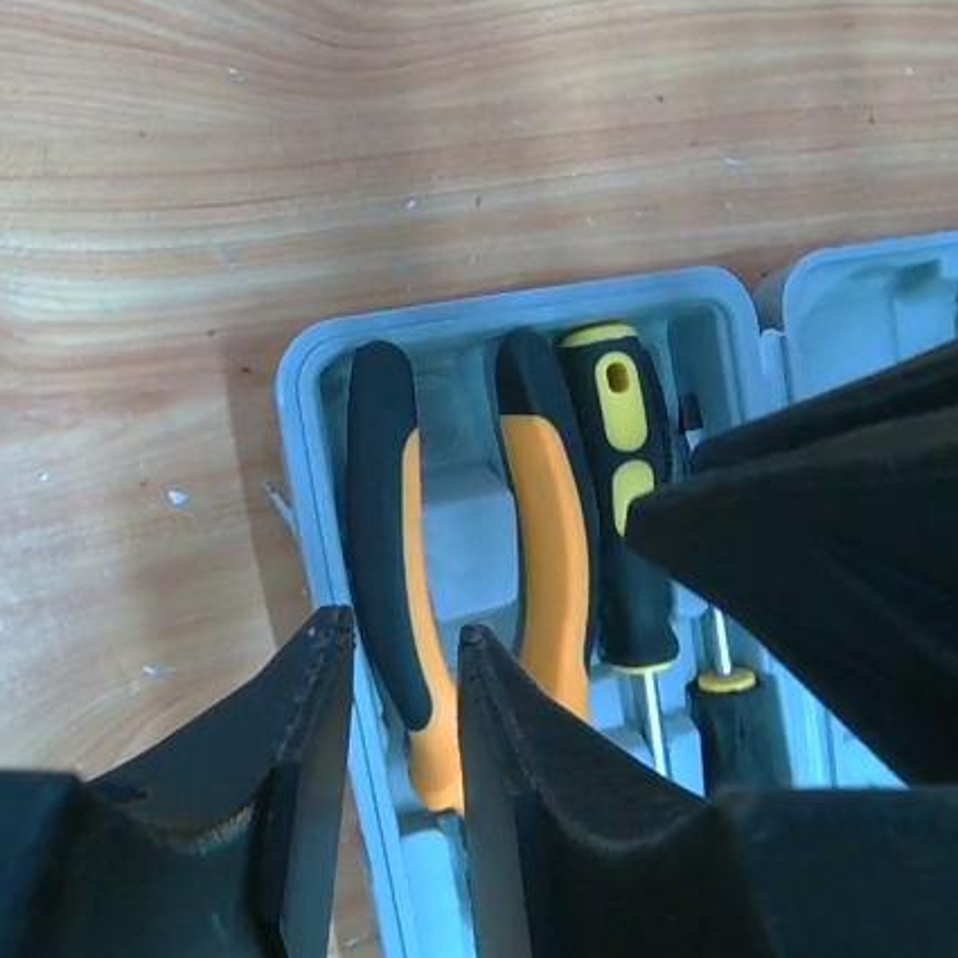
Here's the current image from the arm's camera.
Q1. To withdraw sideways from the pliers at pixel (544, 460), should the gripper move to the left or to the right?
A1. Left.

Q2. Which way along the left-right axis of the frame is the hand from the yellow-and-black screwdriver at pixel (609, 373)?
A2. Left.

